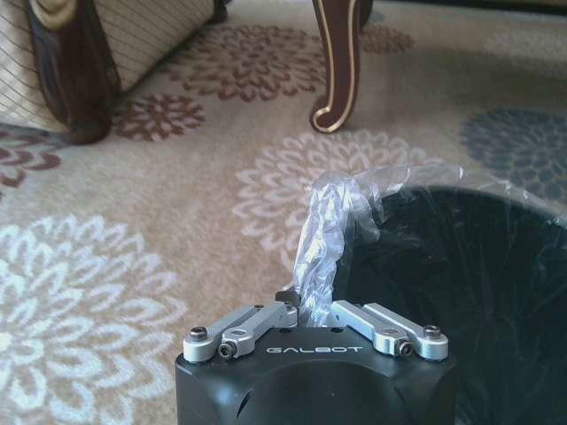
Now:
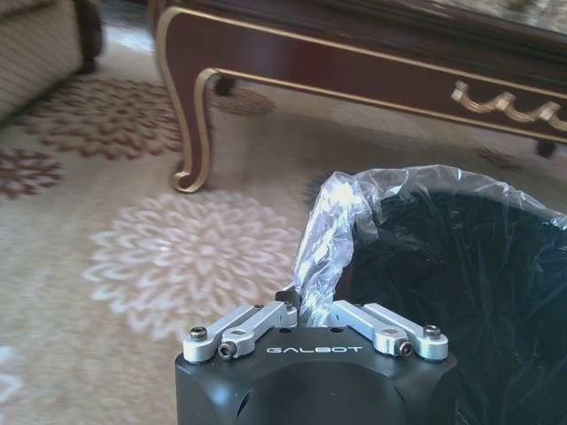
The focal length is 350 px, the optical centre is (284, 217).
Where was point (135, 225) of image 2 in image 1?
[277, 164]
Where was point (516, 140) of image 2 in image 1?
out of view
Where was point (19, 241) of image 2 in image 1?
[173, 176]
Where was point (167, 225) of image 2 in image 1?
[310, 164]
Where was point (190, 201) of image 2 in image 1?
[331, 141]
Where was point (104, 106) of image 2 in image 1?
[237, 51]
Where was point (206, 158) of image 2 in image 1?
[352, 91]
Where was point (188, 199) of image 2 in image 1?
[328, 139]
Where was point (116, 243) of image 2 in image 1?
[261, 182]
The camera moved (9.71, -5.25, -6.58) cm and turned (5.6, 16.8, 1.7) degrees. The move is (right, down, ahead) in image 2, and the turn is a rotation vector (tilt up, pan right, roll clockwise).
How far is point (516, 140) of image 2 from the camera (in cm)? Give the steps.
Same point in image 1: out of view, so can't triangulate
Estimated depth ~ 170.8 cm
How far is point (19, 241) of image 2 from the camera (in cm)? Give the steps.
Same point in image 1: (173, 176)
Lens distortion: small
With the camera's turn undone = (173, 176) rotated by (-5.6, -16.8, -1.7) degrees = (45, 212)
Shift in y = 212 - 241 = -29 px
Pixels from centre = 212 - 217 = -5 px
Depth = (focal length * move down - pixels from centre * move ahead) / shift = (350 * (-5.25) - (-5) * (-6.58)) / (-29) = (-1837.5 - 32.9) / (-29) = -1870.4 / (-29) = 64.5 cm
